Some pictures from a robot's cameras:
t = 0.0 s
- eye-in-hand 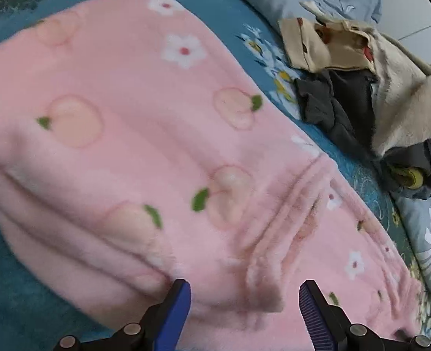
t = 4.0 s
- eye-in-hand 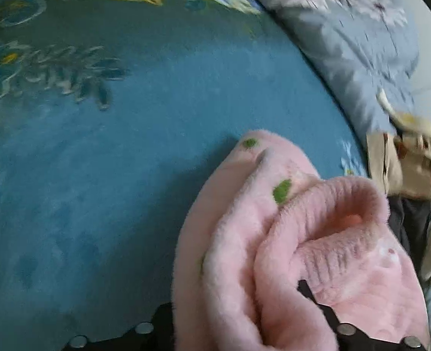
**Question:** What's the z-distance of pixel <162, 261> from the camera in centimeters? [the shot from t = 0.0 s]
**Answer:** 11.5 centimeters

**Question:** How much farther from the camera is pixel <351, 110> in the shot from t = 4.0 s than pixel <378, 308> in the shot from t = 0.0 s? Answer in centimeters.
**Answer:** 13.4 centimeters

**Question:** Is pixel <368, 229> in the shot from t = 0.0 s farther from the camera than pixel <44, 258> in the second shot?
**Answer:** yes

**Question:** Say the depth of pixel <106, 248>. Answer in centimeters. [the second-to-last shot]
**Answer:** 10.7 centimeters

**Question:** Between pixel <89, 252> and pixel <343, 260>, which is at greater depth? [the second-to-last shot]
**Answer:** pixel <343, 260>

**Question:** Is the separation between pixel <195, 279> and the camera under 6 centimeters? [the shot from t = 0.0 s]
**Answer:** no

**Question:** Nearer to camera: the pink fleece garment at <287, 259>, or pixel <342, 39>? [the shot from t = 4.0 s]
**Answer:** the pink fleece garment at <287, 259>

